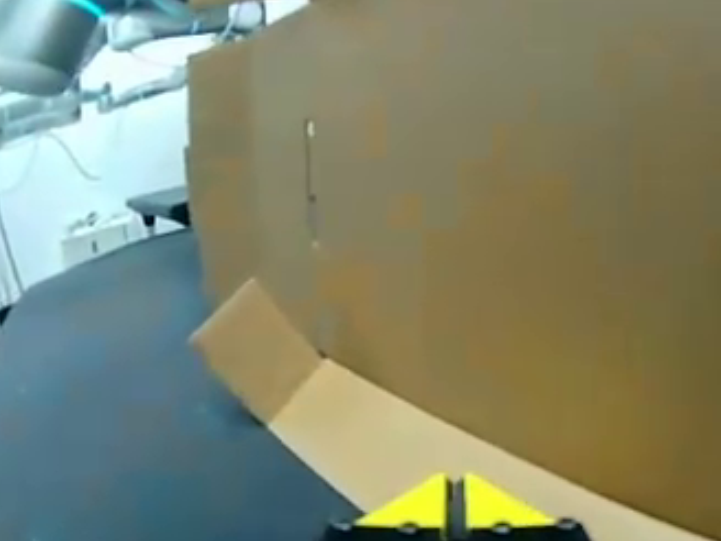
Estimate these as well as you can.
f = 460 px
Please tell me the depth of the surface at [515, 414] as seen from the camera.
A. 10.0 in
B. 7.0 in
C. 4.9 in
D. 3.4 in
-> C
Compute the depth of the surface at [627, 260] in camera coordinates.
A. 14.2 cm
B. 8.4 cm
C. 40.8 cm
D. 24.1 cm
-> B
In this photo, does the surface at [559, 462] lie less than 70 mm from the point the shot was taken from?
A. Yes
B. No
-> B
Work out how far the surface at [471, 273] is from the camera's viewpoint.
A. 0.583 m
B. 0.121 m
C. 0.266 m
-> B
